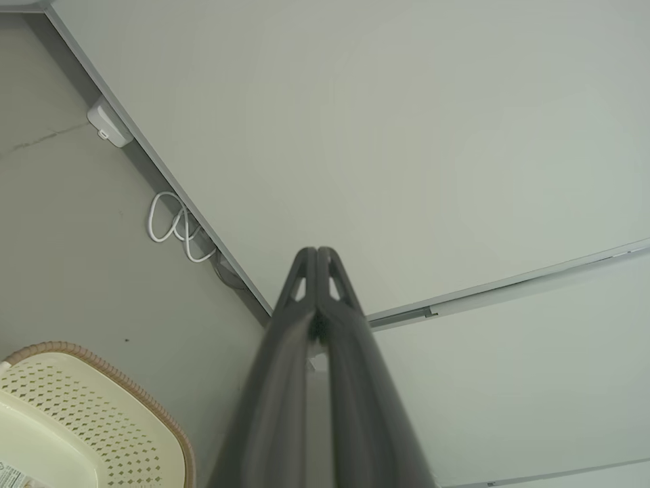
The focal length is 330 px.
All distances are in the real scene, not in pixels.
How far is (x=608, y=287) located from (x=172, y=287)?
41.39 inches

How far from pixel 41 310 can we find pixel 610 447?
1792mm

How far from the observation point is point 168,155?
0.706 metres

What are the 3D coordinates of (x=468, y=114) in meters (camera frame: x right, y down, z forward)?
(0.274, -0.246, 0.618)

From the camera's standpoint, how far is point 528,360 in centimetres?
98.4

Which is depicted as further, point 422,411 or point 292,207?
point 422,411

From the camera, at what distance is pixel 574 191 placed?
2.257 feet

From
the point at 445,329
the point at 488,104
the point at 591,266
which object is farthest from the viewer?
the point at 445,329

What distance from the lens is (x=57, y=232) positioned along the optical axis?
0.536m

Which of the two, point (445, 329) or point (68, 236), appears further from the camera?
point (445, 329)

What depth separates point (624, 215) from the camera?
710 mm

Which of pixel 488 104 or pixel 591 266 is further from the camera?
pixel 591 266

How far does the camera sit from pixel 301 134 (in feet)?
2.175

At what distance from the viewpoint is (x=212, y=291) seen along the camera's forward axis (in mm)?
864

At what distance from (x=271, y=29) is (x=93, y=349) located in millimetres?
614

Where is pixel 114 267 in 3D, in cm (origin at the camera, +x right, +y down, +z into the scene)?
(-39.5, 4.4, 61.7)

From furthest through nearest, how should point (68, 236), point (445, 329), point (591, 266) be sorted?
point (445, 329)
point (591, 266)
point (68, 236)

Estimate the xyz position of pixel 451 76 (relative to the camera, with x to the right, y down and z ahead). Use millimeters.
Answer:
(228, -302, 582)

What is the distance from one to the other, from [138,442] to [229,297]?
479 millimetres

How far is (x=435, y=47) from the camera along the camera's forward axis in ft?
1.831

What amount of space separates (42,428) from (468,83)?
0.843 m

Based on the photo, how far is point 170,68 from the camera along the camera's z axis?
1.985 feet

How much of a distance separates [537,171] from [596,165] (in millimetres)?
114
